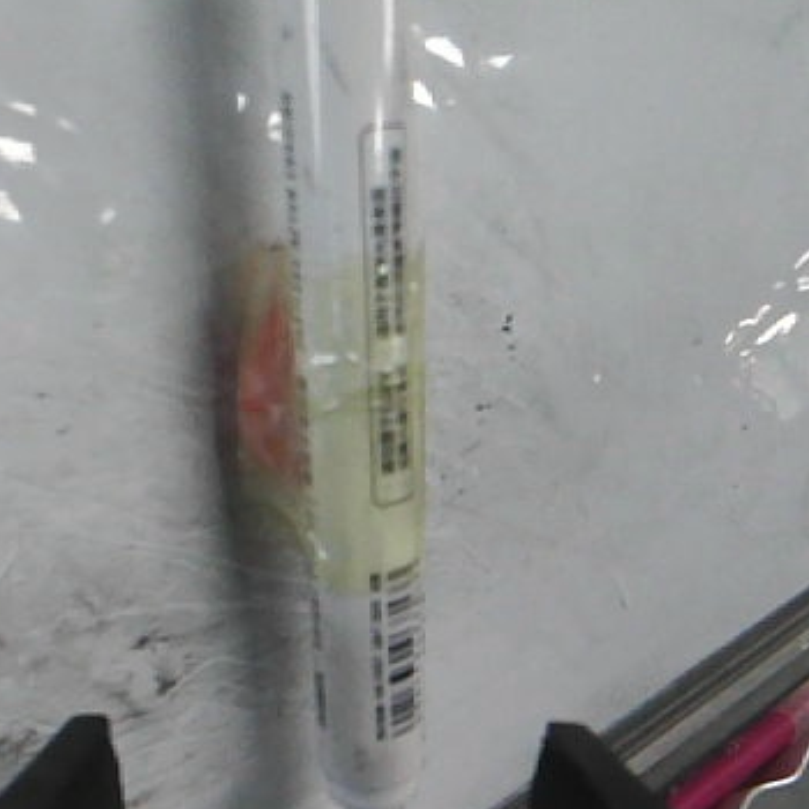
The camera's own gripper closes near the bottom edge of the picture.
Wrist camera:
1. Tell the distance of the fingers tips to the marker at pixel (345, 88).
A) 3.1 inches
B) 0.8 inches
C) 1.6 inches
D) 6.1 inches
A
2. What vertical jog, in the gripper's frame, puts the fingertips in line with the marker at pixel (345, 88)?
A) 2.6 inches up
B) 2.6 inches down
A
